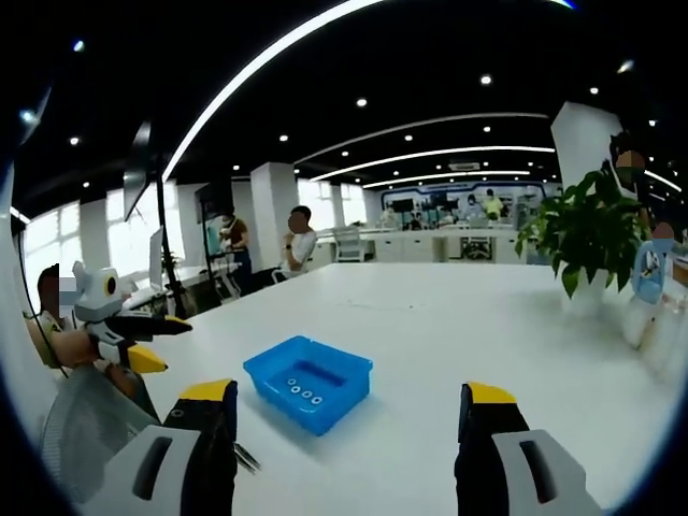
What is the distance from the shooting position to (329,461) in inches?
7.25

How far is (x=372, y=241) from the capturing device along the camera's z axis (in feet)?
10.240

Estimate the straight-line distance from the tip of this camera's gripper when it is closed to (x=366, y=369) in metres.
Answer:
0.160

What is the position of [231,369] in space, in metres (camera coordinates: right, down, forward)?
(-0.226, 0.187, 0.376)

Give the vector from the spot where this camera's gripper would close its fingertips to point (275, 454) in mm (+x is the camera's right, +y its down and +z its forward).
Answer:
(-87, 148, 68)

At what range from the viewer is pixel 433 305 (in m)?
0.569

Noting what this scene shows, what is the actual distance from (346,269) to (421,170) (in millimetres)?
5024

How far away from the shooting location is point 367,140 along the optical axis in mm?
3845

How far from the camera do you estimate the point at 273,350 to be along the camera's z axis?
34.8 cm

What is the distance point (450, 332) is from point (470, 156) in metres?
5.467

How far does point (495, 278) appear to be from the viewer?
0.696 metres

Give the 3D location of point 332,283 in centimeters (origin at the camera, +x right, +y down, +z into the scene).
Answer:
(-6.1, 4.0, 93.7)

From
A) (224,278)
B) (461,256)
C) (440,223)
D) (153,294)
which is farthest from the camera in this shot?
(440,223)

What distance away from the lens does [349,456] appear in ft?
0.625

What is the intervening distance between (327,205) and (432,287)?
5.369m

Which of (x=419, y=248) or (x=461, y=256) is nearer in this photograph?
(x=419, y=248)

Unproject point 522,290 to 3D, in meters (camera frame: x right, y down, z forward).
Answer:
(0.541, 0.053, 0.548)

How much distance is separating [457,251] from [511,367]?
4.320 metres

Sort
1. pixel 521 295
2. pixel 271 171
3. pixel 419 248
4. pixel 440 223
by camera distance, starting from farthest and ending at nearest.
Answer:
1. pixel 440 223
2. pixel 271 171
3. pixel 419 248
4. pixel 521 295

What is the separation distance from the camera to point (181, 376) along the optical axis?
0.336 m

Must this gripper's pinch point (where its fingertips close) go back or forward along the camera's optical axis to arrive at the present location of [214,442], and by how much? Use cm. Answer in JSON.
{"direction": "back", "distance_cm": 5.3}

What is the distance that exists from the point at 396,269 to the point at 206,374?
87.1cm

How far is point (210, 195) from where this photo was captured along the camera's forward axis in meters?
1.697

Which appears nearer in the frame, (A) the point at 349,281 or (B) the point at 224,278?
(A) the point at 349,281

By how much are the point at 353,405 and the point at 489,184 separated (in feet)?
18.689

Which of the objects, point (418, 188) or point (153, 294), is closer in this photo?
point (153, 294)

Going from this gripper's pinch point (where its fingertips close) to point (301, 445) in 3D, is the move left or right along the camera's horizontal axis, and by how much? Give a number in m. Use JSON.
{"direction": "left", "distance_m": 0.058}
